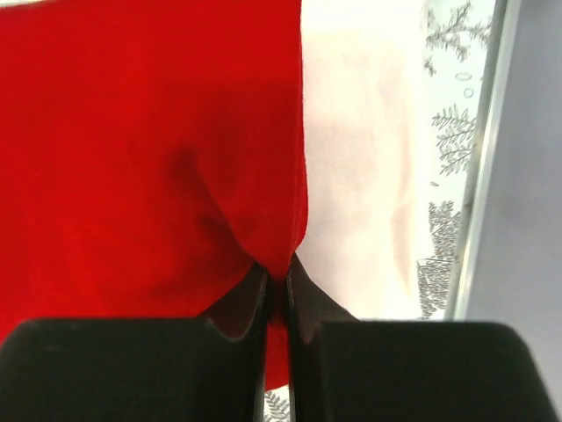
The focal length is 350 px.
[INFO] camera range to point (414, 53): 20.0 centimeters
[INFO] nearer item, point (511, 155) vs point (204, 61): Point (204, 61)
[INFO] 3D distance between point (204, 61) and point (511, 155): 22.3 centimeters
